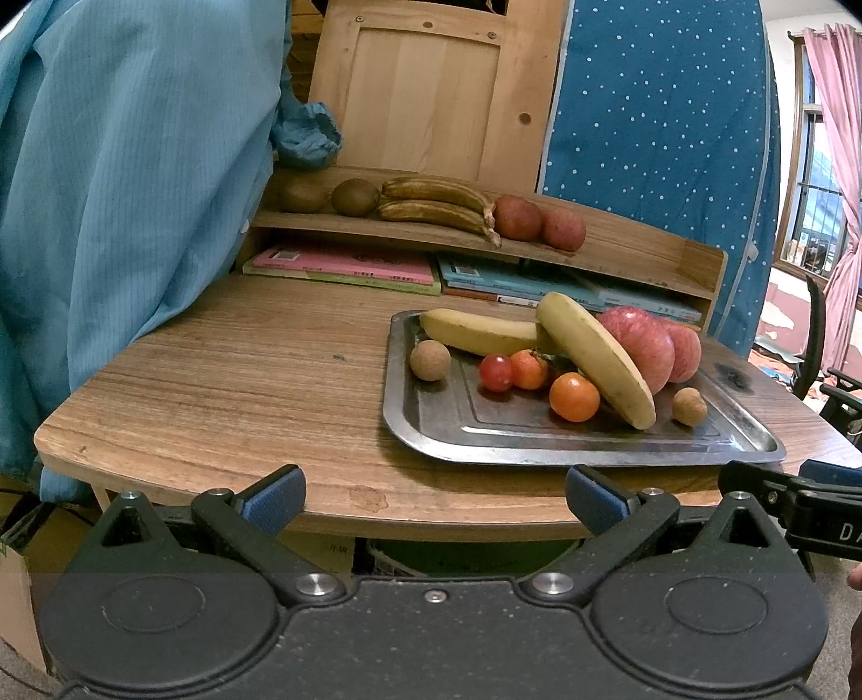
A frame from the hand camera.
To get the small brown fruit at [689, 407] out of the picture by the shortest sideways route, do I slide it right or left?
right
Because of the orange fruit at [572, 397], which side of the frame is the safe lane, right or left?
left
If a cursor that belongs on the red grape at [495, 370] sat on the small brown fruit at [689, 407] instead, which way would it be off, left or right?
right
